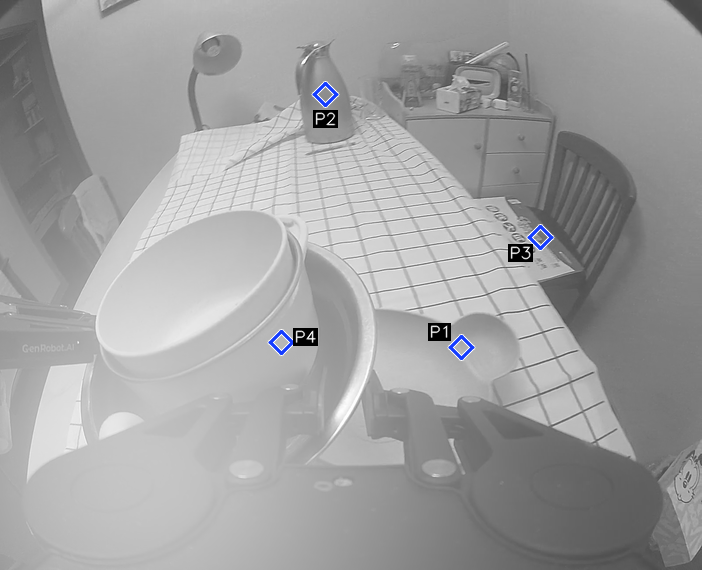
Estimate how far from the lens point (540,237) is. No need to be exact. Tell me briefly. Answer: Point (540,237) lies at roughly 0.89 meters from the camera.
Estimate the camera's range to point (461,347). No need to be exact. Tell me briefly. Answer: Along the camera's viewing axis, point (461,347) is 0.29 meters out.
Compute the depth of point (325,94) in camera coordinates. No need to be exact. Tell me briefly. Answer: Point (325,94) is at a depth of 0.71 meters.
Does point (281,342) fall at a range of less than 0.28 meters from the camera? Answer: Yes
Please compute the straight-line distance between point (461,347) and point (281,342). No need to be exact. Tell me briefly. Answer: Point (461,347) and point (281,342) sit about 0.22 meters from each other.
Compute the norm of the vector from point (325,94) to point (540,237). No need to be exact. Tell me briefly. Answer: The direct distance between point (325,94) and point (540,237) works out to 0.76 meters.
